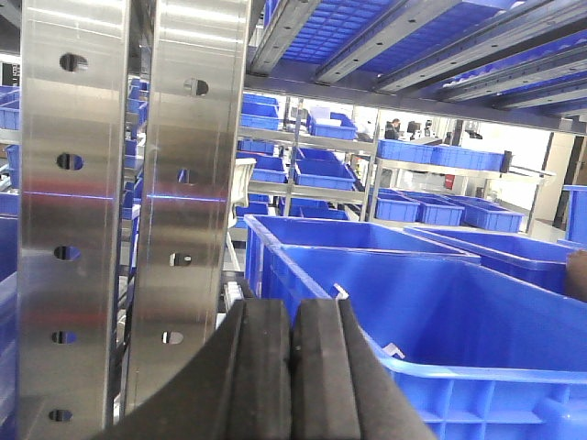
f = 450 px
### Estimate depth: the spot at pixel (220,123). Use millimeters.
236 mm from the camera.

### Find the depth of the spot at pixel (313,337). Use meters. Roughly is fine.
Looks like 0.10 m.

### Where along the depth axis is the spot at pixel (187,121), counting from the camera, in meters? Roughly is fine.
I'd say 0.23 m.

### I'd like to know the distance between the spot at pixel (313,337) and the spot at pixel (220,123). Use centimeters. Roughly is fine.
approx 16 cm

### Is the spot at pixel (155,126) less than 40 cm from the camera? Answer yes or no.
yes

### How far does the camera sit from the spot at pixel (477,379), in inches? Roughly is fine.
Roughly 10 in from the viewpoint.

